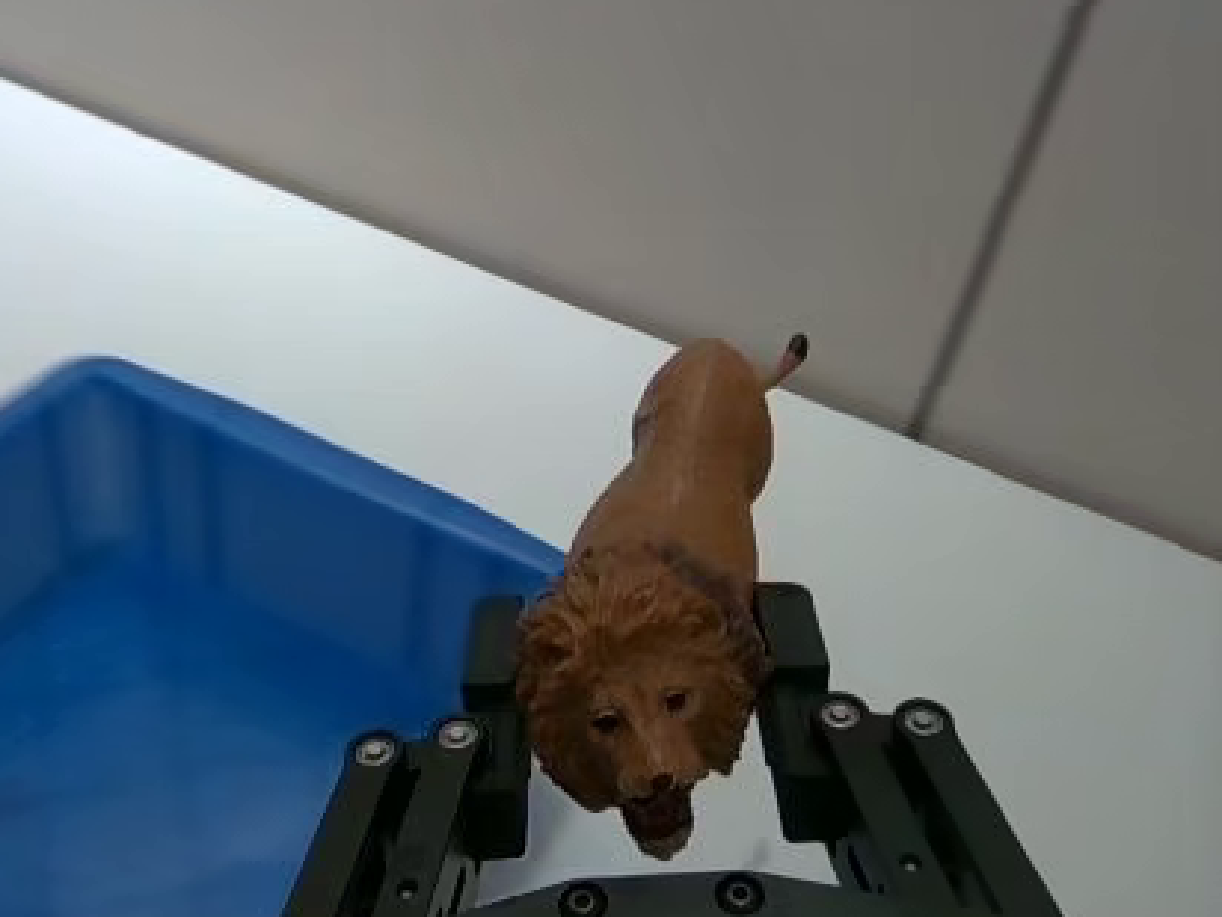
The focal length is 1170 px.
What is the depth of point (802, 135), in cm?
48.5
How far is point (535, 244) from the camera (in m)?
0.567
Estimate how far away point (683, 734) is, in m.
0.149
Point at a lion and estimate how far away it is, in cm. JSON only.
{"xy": [662, 571], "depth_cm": 15.8}
